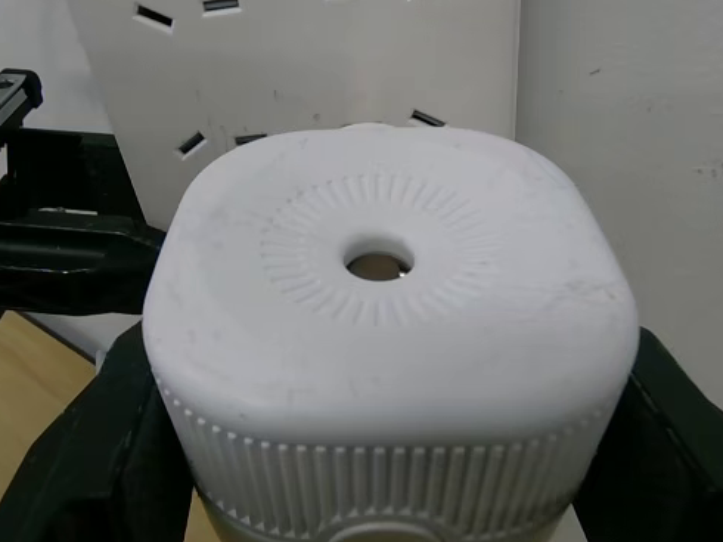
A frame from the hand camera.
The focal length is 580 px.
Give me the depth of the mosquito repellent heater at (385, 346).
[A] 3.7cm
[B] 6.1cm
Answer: [B] 6.1cm
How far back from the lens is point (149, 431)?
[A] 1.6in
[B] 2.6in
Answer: [B] 2.6in
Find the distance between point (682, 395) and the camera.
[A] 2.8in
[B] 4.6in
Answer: [A] 2.8in
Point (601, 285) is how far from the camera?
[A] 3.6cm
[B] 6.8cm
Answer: [B] 6.8cm
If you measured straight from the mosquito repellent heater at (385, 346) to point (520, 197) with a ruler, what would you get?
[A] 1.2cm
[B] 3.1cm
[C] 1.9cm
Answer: [B] 3.1cm
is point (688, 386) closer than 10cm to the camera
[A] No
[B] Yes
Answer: [B] Yes
